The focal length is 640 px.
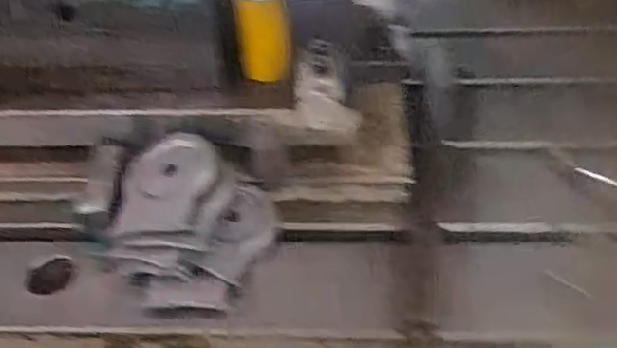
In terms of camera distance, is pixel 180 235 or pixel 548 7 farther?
pixel 548 7

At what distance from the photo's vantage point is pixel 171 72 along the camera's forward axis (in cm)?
65.7

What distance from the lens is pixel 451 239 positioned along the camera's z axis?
2.272ft

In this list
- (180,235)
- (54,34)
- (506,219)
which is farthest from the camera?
(506,219)

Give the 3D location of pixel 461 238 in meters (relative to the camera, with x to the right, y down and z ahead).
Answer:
(0.167, 0.070, 0.696)

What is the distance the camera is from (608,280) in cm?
62.6

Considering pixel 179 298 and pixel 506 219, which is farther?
pixel 506 219

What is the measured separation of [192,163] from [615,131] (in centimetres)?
52.5

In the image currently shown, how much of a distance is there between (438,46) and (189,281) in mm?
538

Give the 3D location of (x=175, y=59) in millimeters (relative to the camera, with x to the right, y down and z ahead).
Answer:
(-135, -116, 646)

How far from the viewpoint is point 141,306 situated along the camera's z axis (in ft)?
2.038

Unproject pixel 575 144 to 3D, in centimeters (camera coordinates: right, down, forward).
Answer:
(32.6, -3.6, 77.8)

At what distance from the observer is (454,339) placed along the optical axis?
0.609 meters

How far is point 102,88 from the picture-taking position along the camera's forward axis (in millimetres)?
677

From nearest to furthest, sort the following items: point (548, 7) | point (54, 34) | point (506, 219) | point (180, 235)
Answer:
point (180, 235) < point (54, 34) < point (506, 219) < point (548, 7)

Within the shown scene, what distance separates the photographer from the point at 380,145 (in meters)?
0.739

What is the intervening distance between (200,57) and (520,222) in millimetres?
387

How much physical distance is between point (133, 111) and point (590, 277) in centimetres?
48.9

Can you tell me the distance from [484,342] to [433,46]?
0.485 metres

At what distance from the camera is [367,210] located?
0.715 meters

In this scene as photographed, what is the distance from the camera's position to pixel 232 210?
66.9cm

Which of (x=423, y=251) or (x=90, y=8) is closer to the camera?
(x=90, y=8)

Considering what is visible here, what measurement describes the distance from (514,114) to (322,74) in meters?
0.322
